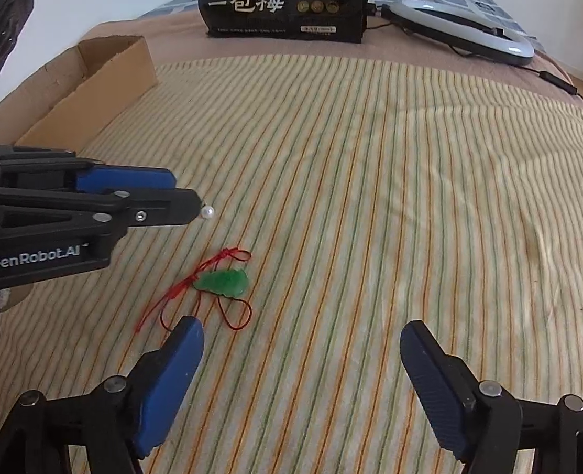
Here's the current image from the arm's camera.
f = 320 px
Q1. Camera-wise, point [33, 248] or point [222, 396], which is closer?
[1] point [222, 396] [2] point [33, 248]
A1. [2] point [33, 248]

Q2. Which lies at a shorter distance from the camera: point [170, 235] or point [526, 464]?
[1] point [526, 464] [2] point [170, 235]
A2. [1] point [526, 464]

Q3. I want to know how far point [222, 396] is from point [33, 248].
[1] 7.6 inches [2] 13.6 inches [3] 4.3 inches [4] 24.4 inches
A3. [3] 4.3 inches

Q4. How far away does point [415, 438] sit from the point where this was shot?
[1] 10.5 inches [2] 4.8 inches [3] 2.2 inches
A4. [2] 4.8 inches

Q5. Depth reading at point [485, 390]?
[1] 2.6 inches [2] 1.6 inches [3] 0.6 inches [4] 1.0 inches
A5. [1] 2.6 inches

